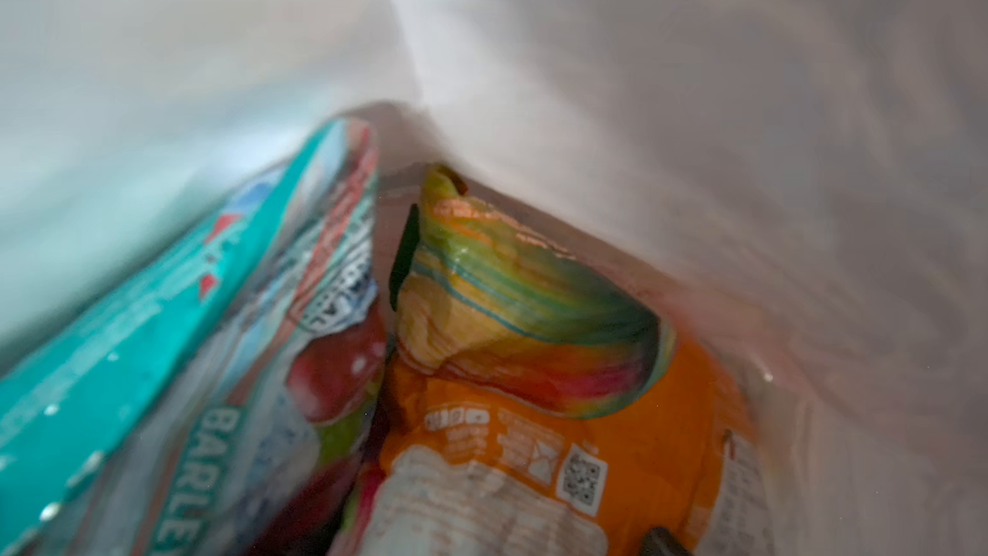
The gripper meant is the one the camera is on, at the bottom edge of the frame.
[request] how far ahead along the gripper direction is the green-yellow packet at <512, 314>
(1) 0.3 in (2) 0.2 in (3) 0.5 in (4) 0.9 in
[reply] 4
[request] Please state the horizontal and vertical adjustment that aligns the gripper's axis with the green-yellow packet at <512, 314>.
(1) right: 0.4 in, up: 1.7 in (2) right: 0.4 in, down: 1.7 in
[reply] 1
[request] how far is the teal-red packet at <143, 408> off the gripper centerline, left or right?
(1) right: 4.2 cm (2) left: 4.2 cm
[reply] 2
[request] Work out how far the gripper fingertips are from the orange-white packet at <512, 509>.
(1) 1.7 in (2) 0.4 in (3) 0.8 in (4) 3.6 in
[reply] 3
